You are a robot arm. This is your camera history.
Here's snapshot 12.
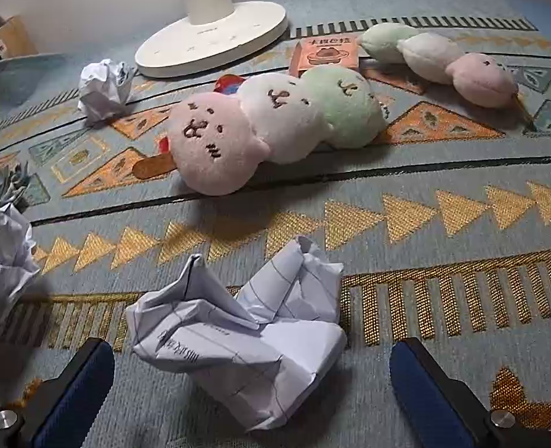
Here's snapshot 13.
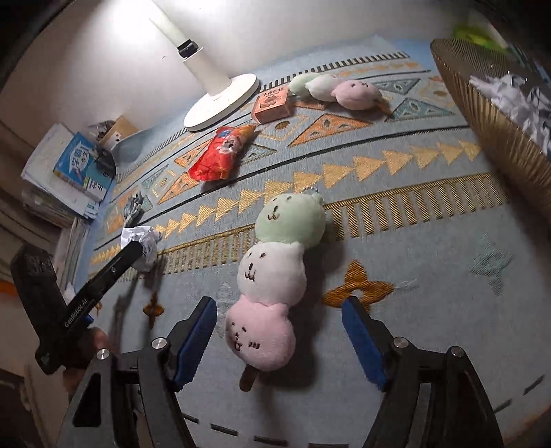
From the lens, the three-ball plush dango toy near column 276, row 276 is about 11 centimetres away.
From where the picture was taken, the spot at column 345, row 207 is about 14 centimetres away.
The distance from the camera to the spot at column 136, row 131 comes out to 40 centimetres.
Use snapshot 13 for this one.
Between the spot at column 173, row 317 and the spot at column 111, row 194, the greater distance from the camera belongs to the spot at column 111, row 194.
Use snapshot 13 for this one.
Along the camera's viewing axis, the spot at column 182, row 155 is 29 centimetres out.
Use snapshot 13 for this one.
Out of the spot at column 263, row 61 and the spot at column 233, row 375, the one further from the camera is the spot at column 263, row 61.
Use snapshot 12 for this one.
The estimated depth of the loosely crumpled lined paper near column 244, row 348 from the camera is 10 centimetres.
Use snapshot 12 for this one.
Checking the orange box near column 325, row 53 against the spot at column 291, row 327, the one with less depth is the spot at column 291, row 327.
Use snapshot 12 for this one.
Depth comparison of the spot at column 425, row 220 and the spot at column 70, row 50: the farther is the spot at column 70, row 50.
